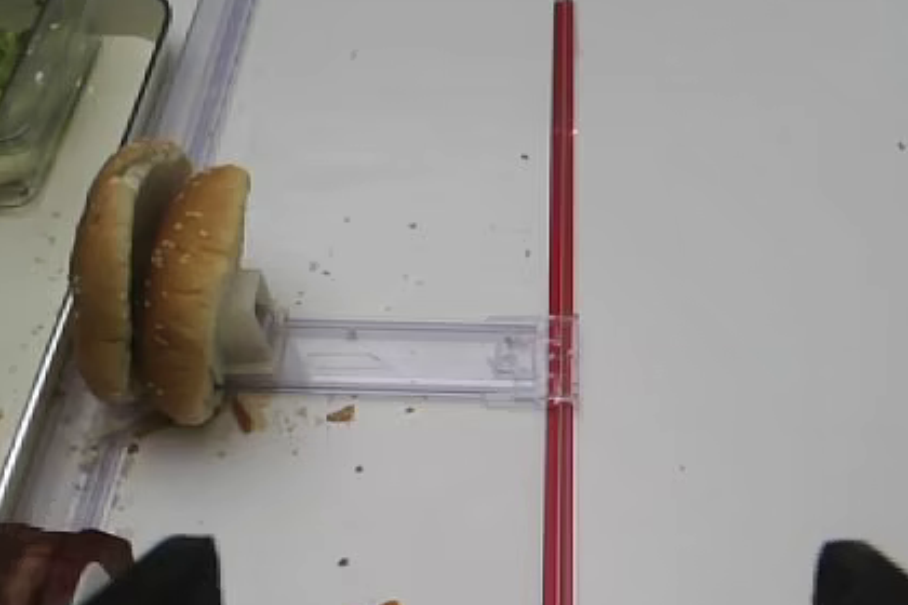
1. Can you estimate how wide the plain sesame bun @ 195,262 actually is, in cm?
roughly 2.6 centimeters
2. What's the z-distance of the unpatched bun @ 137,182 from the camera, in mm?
Somewhere near 342 millimeters.
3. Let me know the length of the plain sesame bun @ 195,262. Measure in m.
I make the plain sesame bun @ 195,262 about 0.085 meters.
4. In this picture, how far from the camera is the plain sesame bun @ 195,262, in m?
The plain sesame bun @ 195,262 sits about 0.339 meters away.
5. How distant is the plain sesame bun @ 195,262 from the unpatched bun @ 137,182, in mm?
Around 33 millimeters, point to point.
